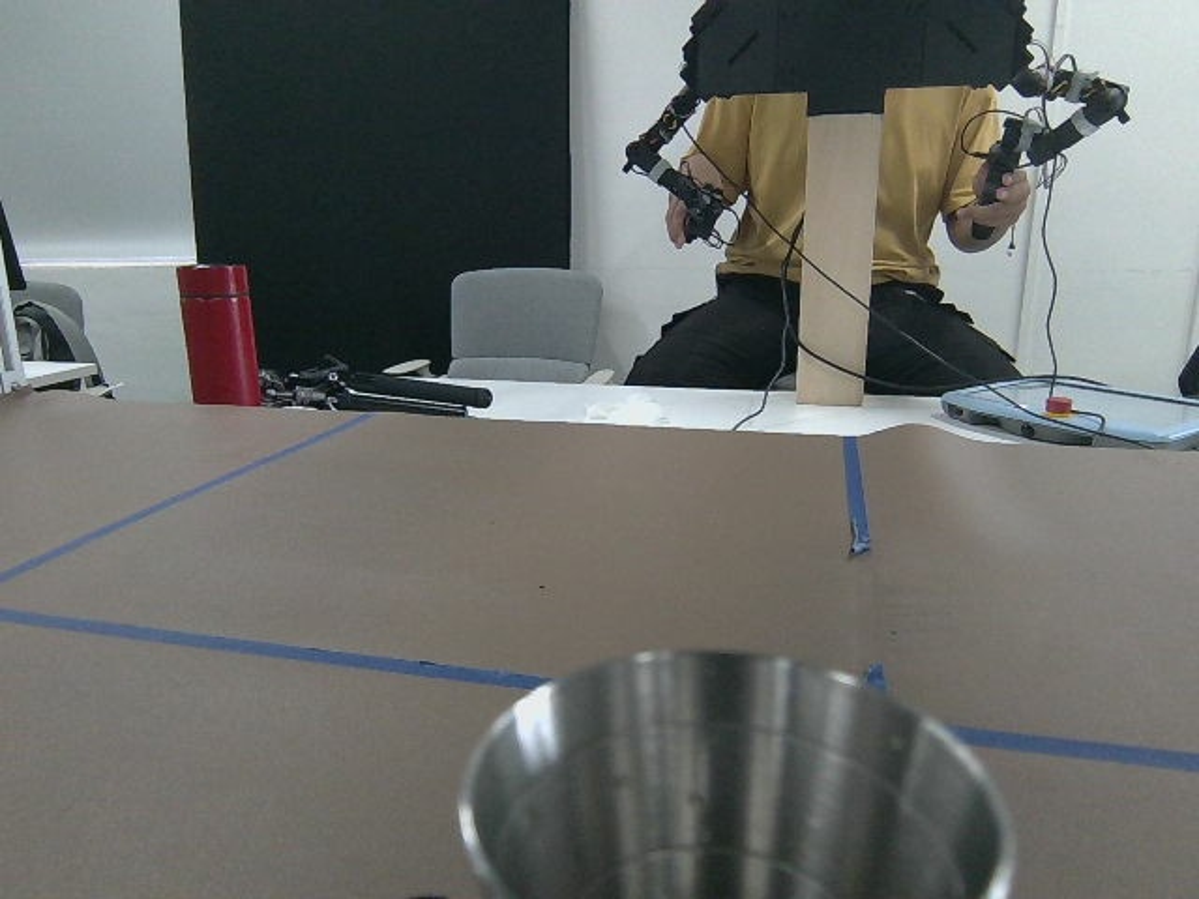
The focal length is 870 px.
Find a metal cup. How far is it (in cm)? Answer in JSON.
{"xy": [664, 776], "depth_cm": 10.3}
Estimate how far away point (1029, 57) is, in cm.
112.0
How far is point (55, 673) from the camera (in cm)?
33.5
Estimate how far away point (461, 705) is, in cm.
31.0
